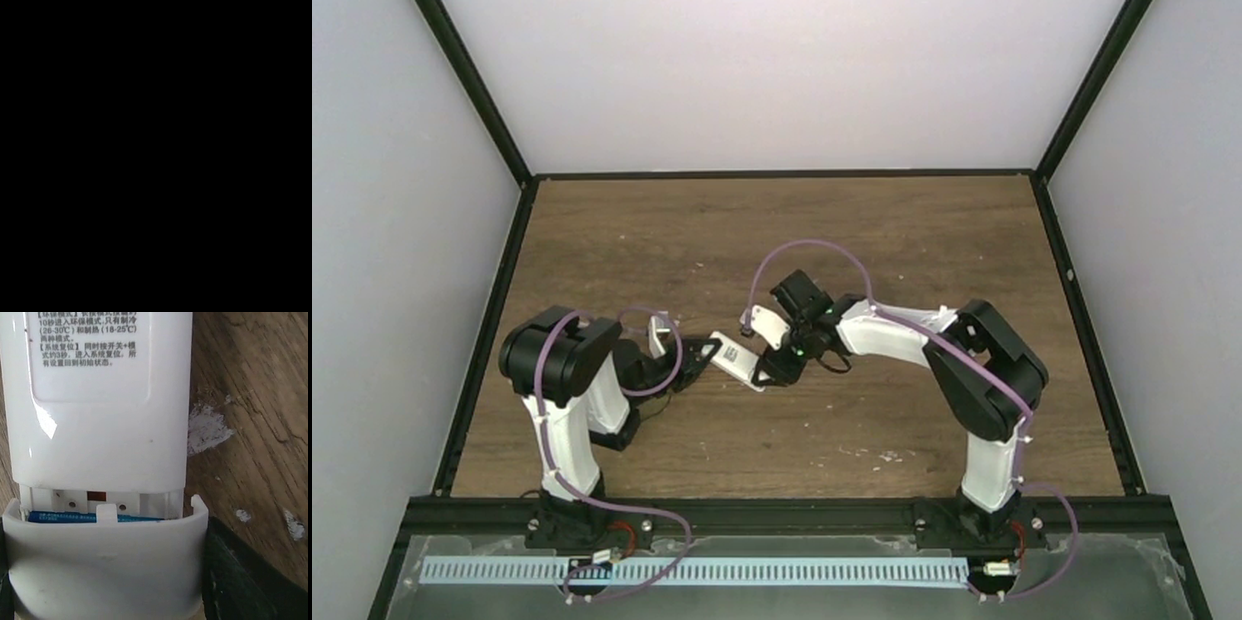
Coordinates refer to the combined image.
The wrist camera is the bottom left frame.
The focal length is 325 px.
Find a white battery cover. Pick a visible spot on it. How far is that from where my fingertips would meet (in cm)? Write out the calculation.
Where the fingertips would meet: pixel (121, 537), depth ≈ 9.5 cm
White battery cover: pixel (105, 562), depth ≈ 7.9 cm
Forward = object depth - fingertip depth = 7.9 - 9.5 = -1.6 cm
Right of the fingertips ≈ -0.4 cm
Down from the fingertips ≈ 0.0 cm
Distance = √(forward² + right² + down²) = √((-1.6)² + (-0.4)² + 0.0²) = 1.6 cm
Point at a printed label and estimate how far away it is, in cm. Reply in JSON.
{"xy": [91, 321], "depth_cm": 8.3}
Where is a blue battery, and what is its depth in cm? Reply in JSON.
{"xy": [64, 515], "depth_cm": 9.4}
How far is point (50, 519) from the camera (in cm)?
9.4
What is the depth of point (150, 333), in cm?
8.2
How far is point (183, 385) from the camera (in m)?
0.087
